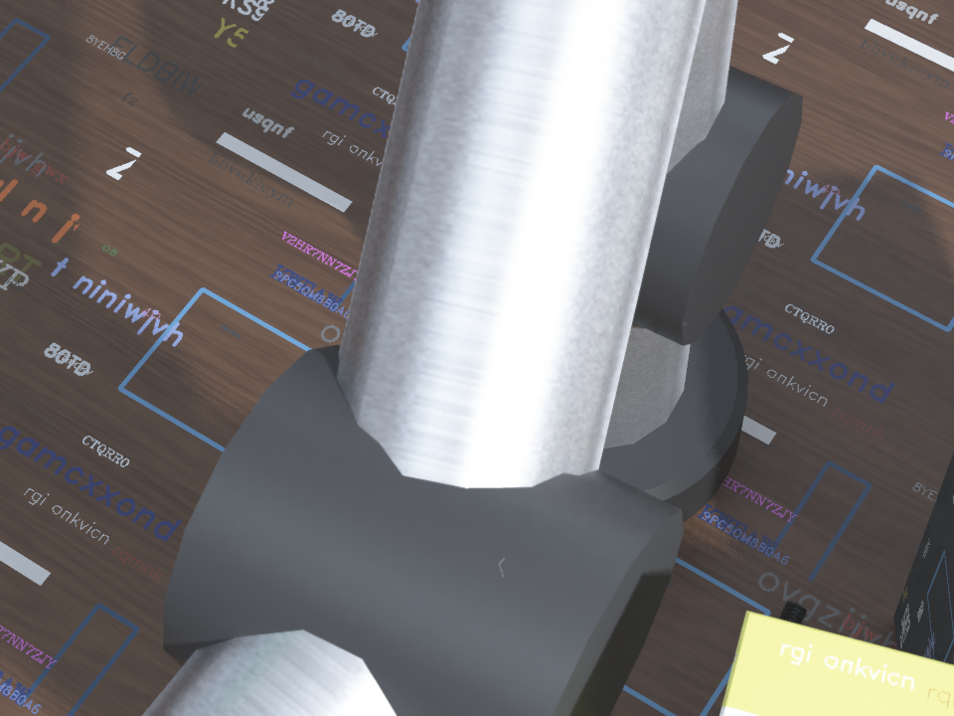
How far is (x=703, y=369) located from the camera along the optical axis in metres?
0.799

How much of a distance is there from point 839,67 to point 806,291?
0.106 metres

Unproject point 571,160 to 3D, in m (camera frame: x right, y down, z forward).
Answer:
(0.020, -0.042, 0.488)

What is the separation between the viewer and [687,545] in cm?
80.4

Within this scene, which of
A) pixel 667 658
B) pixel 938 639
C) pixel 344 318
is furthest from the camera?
pixel 344 318

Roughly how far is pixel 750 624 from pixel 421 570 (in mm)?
69

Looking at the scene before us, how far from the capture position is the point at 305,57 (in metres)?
0.912

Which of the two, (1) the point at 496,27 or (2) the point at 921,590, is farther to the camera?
(2) the point at 921,590

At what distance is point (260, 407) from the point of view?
49.7cm

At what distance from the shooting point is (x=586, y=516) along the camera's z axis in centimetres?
48.7

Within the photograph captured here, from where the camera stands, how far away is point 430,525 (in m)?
0.482

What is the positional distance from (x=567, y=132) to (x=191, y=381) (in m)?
0.377

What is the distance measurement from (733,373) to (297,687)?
347 millimetres

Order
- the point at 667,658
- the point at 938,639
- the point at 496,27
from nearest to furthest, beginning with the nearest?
the point at 496,27, the point at 938,639, the point at 667,658

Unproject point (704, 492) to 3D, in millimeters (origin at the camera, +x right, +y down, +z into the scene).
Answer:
(78, 46, 796)

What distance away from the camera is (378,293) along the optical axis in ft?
1.637

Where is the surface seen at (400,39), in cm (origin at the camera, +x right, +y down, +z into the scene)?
(-3.0, -12.6, 91.6)

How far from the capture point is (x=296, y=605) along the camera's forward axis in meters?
0.485

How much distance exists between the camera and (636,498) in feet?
1.646

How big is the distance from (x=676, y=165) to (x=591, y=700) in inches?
7.51

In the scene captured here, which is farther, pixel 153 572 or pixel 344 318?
pixel 344 318
